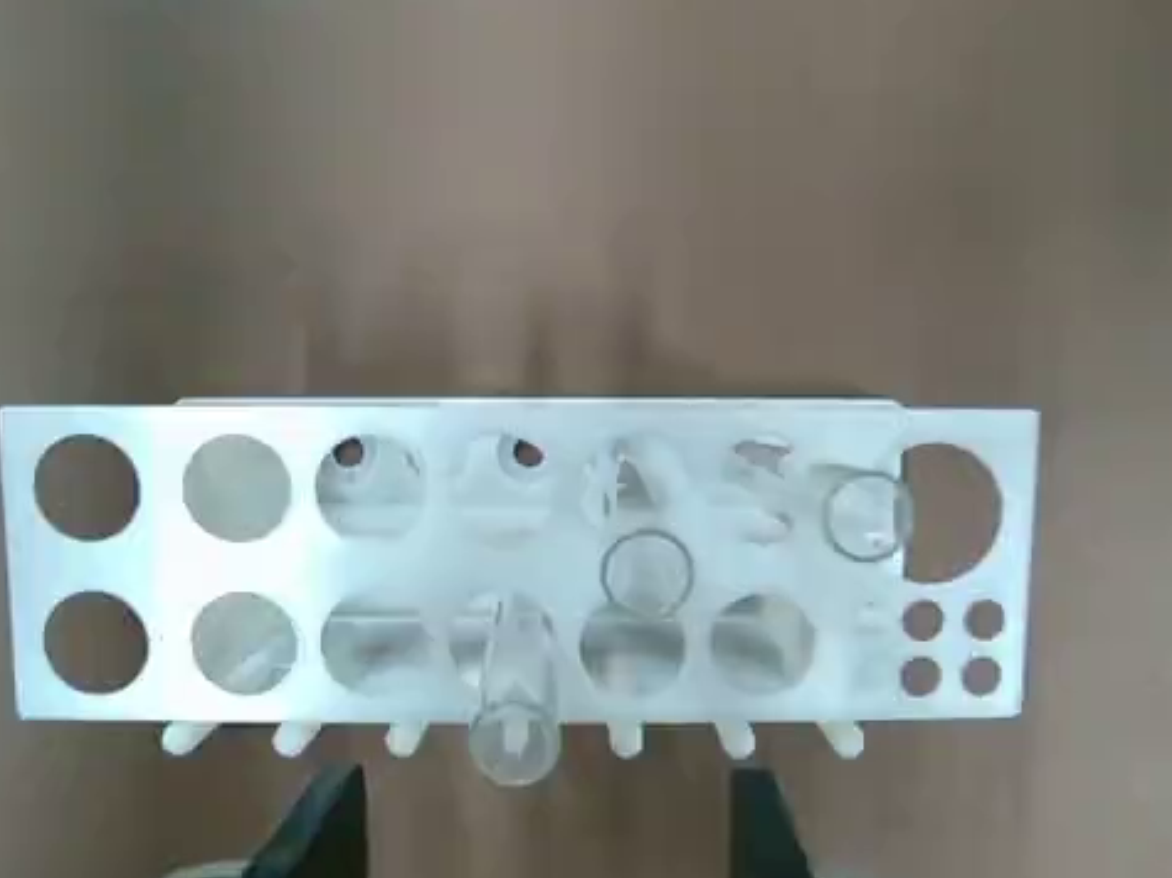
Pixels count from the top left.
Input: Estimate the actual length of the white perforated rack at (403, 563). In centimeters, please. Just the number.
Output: 22.0
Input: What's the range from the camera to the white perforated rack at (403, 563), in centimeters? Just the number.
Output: 20.4
